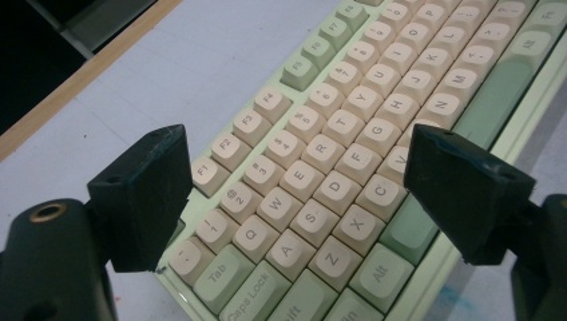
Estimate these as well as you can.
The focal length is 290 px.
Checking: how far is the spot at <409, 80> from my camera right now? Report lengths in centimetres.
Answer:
15.9 cm
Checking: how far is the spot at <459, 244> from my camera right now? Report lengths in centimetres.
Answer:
8.0 cm
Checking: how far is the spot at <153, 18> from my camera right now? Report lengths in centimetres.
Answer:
37.7 cm
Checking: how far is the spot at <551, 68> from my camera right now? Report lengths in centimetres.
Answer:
14.8 cm
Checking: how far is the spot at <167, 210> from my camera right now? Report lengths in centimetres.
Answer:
8.6 cm
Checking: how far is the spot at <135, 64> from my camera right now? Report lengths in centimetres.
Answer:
31.6 cm
